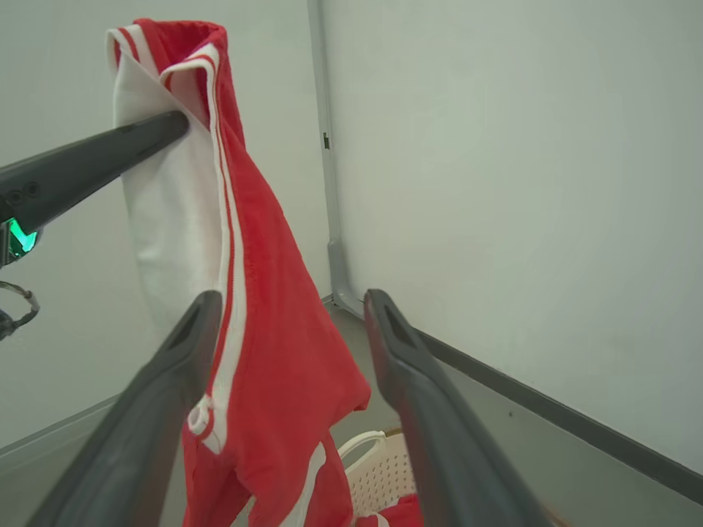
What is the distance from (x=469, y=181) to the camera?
0.662 meters

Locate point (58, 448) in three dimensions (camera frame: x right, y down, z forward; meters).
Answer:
(-0.579, 0.365, 0.603)

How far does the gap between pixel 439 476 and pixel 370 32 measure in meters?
0.821

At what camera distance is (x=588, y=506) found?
1.758 feet

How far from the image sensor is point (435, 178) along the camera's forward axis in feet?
2.342

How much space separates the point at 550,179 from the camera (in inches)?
22.19

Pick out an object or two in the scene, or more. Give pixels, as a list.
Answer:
- hanging garment (262,308)

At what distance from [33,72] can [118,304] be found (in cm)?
39.8

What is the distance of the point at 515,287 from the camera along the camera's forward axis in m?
0.655

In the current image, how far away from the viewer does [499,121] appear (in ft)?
1.951

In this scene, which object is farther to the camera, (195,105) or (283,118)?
(283,118)

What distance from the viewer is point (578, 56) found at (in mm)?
494

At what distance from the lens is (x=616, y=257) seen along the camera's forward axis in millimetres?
525

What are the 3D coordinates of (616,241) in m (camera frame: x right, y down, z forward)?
(0.354, -0.028, 0.520)

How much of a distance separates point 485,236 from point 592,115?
0.231m

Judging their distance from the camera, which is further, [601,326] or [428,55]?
[428,55]

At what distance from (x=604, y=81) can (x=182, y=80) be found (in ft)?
1.721

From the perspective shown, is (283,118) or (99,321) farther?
(283,118)
